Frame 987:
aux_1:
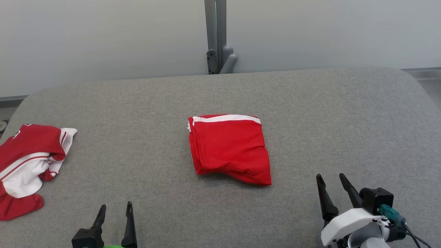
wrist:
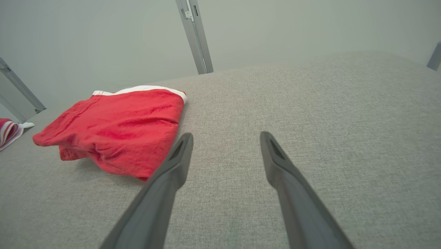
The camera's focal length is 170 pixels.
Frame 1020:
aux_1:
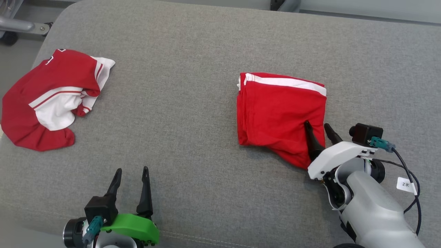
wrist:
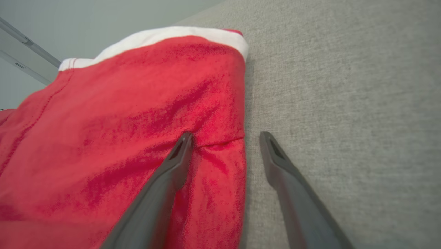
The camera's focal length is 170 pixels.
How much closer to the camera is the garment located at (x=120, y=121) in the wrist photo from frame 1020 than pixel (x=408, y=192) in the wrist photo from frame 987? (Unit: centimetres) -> 4.3 centimeters.
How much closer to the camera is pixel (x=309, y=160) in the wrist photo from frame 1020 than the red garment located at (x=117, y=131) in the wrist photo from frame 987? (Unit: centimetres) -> 13.2 centimeters.
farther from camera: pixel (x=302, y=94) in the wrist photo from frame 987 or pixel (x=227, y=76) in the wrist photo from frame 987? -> Pixel (x=227, y=76) in the wrist photo from frame 987.
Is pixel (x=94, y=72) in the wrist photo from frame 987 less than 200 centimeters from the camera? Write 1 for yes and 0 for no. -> 1
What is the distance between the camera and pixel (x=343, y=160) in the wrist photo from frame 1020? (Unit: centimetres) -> 7.4 centimeters.
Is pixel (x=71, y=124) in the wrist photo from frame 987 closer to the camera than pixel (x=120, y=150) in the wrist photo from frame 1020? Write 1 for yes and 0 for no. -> 0
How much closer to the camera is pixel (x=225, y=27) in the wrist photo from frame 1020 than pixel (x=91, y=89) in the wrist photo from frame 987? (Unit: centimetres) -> 69.2 centimeters.
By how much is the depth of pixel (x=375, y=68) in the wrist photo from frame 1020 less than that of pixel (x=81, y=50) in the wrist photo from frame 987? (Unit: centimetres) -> 66.0 centimeters.
